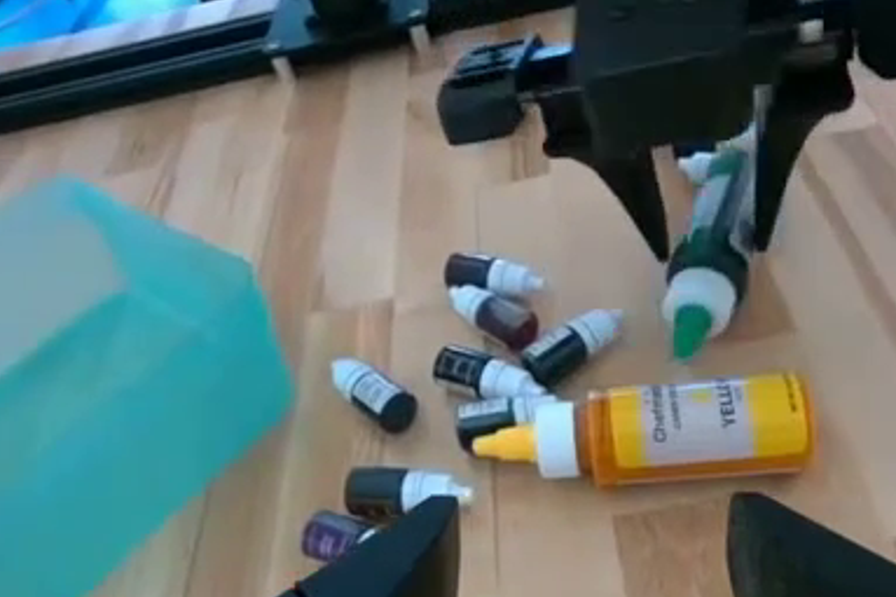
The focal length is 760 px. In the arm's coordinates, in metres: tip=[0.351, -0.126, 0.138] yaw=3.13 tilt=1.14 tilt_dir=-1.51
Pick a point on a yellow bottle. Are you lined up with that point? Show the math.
Yellow bottle: pixel (686, 429)
Spot straight below the gripper: below the picture
Error right in the picture ≈ 0.029 m
Error up in the picture ≈ 0.110 m
Picture right, in the arm's axes = (cos(yaw), sin(yaw)) = (cos(3.13), sin(3.13)) = (-1.000, 0.012)
Picture up, in the arm's axes = (-sin(yaw), cos(yaw)) = (-0.012, -1.000)
Move = error right × picture right + error up × picture up = 0.029 × (-1.000, 0.012) + 0.110 × (-0.012, -1.000) = (-0.030, -0.110) m
New position = tip + move = (0.351, -0.126) + (-0.030, -0.110) = (0.321, -0.236) m
Distance to move = √((-0.030)² + (-0.110)²) = 0.114 m
Lined up (within 0.02 m)? 0.114 ≥ 0.02, so no
